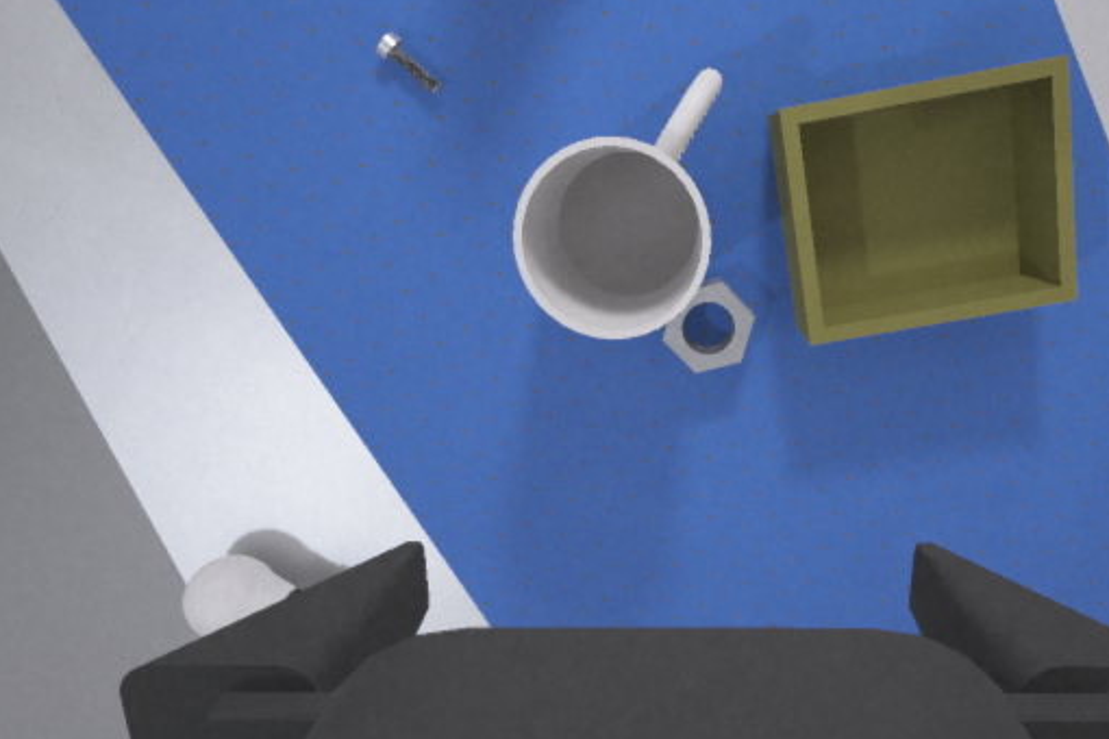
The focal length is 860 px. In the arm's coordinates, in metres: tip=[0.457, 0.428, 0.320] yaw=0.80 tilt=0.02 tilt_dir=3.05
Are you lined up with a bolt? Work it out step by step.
Bolt: at (403, 59)
Going straight down, the gripper lands at: (677, 345)
Offset right in the picture ≈ -0.122 m
Offset up in the picture ≈ 0.126 m
Picture right, in the arm's axes = (cos(yaw), sin(yaw)) = (cos(0.80), sin(0.80)) = (0.697, 0.717)
Picture up, in the arm's axes = (-sin(yaw), cos(yaw)) = (-0.717, 0.697)
Move = offset right × picture right + offset up × picture up = -0.122 × (0.697, 0.717) + 0.126 × (-0.717, 0.697) = (-0.175, 0.000) m
Target = tip + move = (0.457, 0.428) + (-0.175, 0.000) = (0.282, 0.428) m
Length of the move = √((-0.175)² + 0.000²) = 0.175 m
Lined up (within 0.02 m)? 0.175 ≥ 0.02, so no
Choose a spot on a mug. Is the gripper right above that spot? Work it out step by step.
Mug: at (618, 227)
Going straight down, the gripper lands at: (677, 345)
Offset right in the picture ≈ -0.028 m
Offset up in the picture ≈ 0.053 m
Picture right, in the arm's axes = (cos(yaw), sin(yaw)) = (cos(0.80), sin(0.80)) = (0.697, 0.717)
Picture up, in the arm's axes = (-sin(yaw), cos(yaw)) = (-0.717, 0.697)
Move = offset right × picture right + offset up × picture up = -0.028 × (0.697, 0.717) + 0.053 × (-0.717, 0.697) = (-0.058, 0.017) m
Target = tip + move = (0.457, 0.428) + (-0.058, 0.017) = (0.399, 0.445) m
Length of the move = √((-0.058)² + 0.017²) = 0.060 m
Lined up (within 0.02 m)? 0.060 ≥ 0.02, so no
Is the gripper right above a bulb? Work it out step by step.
Bulb: at (231, 592)
Going straight down, the gripper lands at: (677, 345)
Offset right in the picture ≈ -0.222 m
Offset up in the picture ≈ -0.121 m
Picture right, in the arm's axes = (cos(yaw), sin(yaw)) = (cos(0.80), sin(0.80)) = (0.697, 0.717)
Picture up, in the arm's axes = (-sin(yaw), cos(yaw)) = (-0.717, 0.697)
Move = offset right × picture right + offset up × picture up = -0.222 × (0.697, 0.717) + (-0.121) × (-0.717, 0.697) = (-0.068, -0.244) m
Target = tip + move = (0.457, 0.428) + (-0.068, -0.244) = (0.389, 0.184) m
Length of the move = √((-0.068)² + (-0.244)²) = 0.253 m
Lined up (within 0.02 m)? 0.253 ≥ 0.02, so no
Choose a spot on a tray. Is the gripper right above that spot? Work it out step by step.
Tray: at (929, 201)
Going straight down, the gripper lands at: (677, 345)
Offset right in the picture ≈ 0.117 m
Offset up in the picture ≈ 0.065 m
Picture right, in the arm's axes = (cos(yaw), sin(yaw)) = (cos(0.80), sin(0.80)) = (0.697, 0.717)
Picture up, in the arm's axes = (-sin(yaw), cos(yaw)) = (-0.717, 0.697)
Move = offset right × picture right + offset up × picture up = 0.117 × (0.697, 0.717) + 0.065 × (-0.717, 0.697) = (0.035, 0.129) m
Target = tip + move = (0.457, 0.428) + (0.035, 0.129) = (0.492, 0.557) m
Length of the move = √(0.035² + 0.129²) = 0.134 m
Lined up (within 0.02 m)? 0.134 ≥ 0.02, so no
